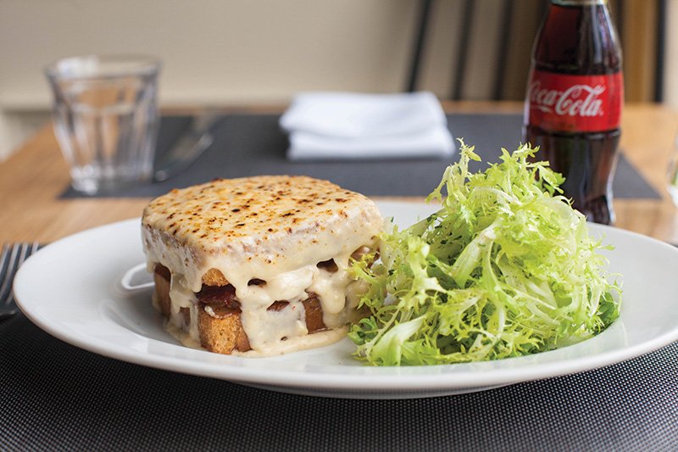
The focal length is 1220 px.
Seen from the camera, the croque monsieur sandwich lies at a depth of 23.0 in.
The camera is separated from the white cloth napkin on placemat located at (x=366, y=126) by 36.6 in.
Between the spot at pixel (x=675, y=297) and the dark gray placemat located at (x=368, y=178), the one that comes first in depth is the spot at pixel (x=675, y=297).
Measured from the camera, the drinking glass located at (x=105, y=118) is 33.4 in away.
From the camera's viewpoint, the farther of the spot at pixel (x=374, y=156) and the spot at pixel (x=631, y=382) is the spot at pixel (x=374, y=156).
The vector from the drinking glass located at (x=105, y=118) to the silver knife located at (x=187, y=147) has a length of 3.2 in.
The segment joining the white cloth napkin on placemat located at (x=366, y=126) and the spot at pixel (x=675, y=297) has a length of 15.4 in.
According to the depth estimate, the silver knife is 35.9 in from the camera.
